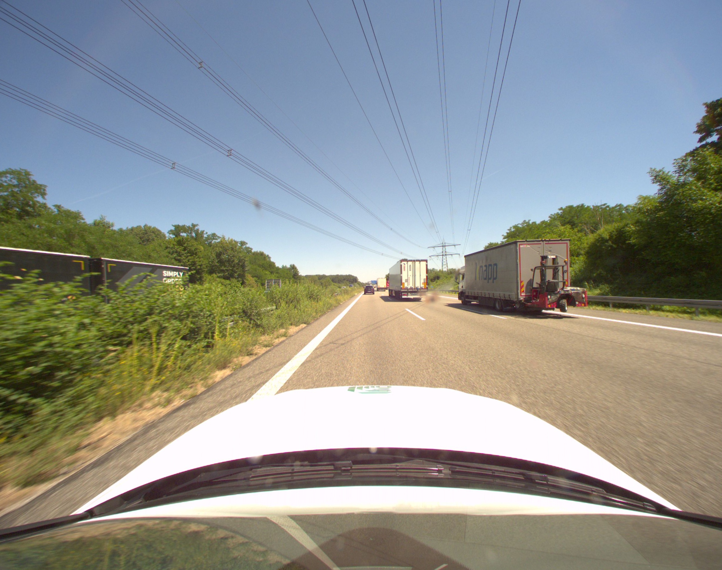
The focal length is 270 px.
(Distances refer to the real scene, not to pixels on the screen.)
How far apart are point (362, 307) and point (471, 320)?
9298mm

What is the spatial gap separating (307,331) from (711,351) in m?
10.1

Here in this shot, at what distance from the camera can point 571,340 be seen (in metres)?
7.09

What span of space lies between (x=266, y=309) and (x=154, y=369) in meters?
5.16

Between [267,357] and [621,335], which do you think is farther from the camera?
[621,335]

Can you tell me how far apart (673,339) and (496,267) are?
334 inches

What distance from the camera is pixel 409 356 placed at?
5.68m

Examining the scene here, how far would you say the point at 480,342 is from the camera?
7.15m

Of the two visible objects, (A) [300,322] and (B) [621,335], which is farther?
(A) [300,322]

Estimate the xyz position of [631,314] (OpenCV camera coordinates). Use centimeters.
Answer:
(1227, 144, 1247)

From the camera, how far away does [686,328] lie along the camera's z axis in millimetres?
8792

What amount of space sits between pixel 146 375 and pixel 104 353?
66cm

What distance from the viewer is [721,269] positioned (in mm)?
14472

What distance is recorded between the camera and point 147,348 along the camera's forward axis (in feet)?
13.3

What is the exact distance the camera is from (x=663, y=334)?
7.79 m

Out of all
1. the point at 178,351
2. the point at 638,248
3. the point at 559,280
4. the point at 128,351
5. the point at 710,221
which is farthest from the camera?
the point at 638,248

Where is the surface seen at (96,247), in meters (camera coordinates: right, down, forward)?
(-25.29, -3.37, 25.31)

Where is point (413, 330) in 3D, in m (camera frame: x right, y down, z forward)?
(1.57, 1.55, 8.93)

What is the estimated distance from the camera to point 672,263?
59.9 ft

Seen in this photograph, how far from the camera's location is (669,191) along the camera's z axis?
15537 millimetres

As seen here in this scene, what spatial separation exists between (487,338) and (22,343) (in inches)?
331

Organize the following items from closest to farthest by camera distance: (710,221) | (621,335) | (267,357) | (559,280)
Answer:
(267,357), (621,335), (559,280), (710,221)

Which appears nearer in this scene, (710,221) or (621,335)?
(621,335)
